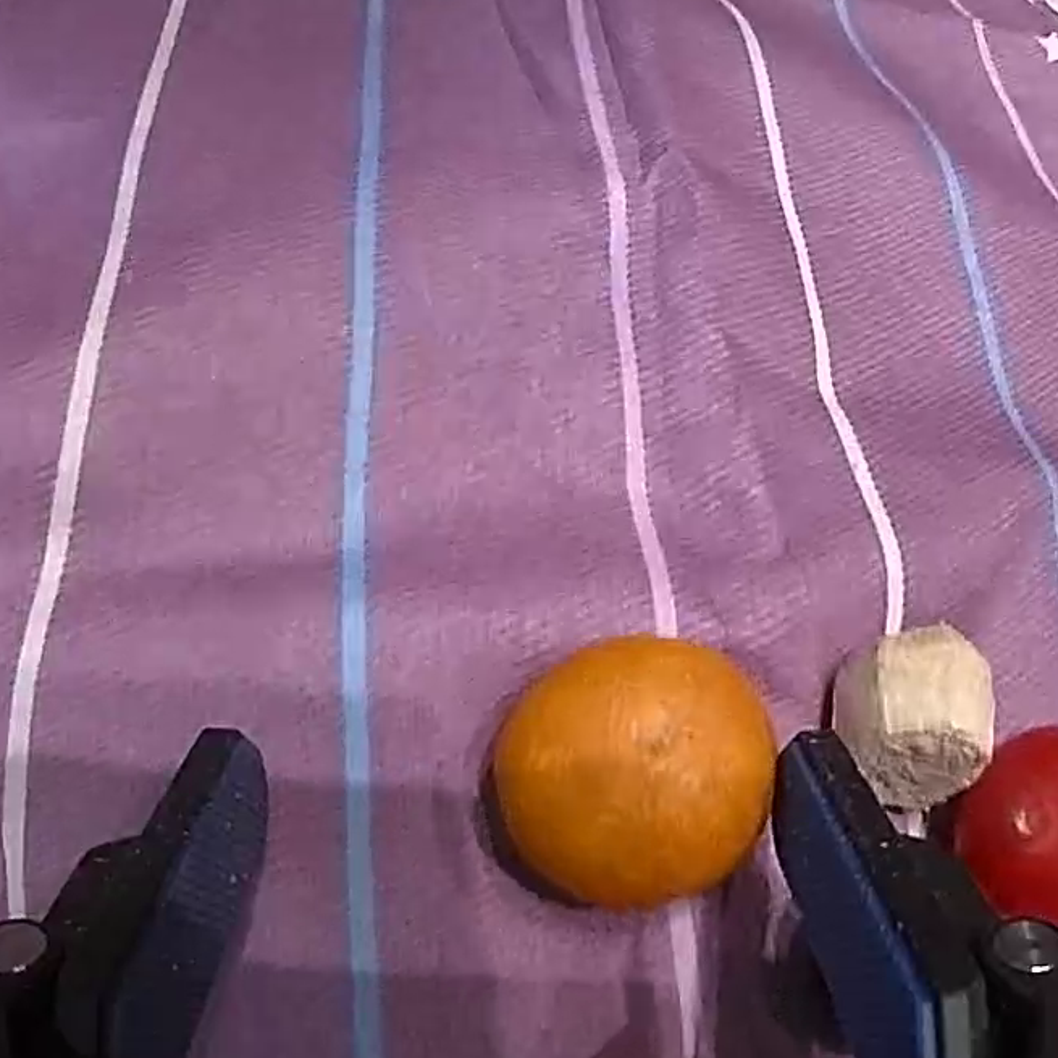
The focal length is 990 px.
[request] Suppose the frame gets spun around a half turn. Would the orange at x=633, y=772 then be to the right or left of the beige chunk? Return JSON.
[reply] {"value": "right"}
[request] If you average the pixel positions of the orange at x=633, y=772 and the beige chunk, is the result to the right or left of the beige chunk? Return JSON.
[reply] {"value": "left"}
